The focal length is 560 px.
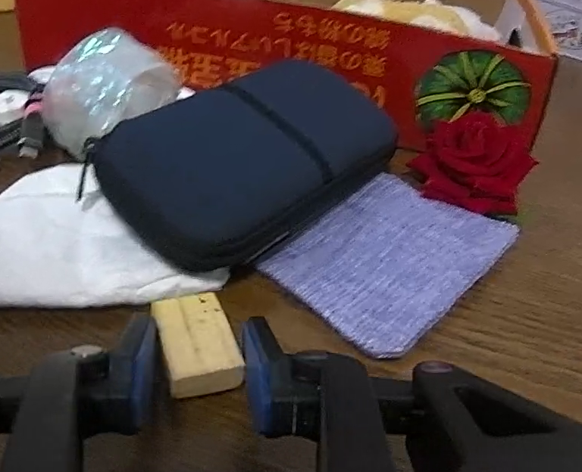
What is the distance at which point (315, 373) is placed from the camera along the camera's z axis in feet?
0.325

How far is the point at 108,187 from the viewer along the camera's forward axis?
18.7 cm

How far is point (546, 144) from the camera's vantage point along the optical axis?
33.1 cm

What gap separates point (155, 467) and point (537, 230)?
202mm

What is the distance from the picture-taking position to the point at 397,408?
0.093 meters

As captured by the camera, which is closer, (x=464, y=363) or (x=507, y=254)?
(x=464, y=363)

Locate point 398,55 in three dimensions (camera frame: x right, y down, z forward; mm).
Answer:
(56, -88, 267)

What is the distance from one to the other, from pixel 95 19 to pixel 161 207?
0.604ft

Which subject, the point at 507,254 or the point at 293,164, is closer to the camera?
the point at 293,164

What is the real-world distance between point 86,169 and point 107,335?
2.80 inches

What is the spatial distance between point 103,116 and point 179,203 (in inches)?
2.60

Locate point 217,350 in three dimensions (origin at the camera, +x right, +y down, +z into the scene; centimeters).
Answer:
(-1.8, 2.9, 14.0)

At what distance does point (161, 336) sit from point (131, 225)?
0.196ft

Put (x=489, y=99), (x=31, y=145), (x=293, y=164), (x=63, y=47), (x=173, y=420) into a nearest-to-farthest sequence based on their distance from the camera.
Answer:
(x=173, y=420) → (x=293, y=164) → (x=31, y=145) → (x=489, y=99) → (x=63, y=47)

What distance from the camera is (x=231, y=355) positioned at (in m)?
0.140

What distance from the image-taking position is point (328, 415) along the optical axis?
79 mm

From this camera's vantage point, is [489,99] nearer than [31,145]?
No

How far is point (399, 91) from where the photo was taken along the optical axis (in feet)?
0.915

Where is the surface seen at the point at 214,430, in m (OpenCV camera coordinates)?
(-0.021, 0.057, 0.157)

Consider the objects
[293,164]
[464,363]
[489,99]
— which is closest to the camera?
[464,363]

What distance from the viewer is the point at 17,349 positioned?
0.551 feet

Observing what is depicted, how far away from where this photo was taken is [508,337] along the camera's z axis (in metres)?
0.198

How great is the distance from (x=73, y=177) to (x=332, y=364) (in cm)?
16.4
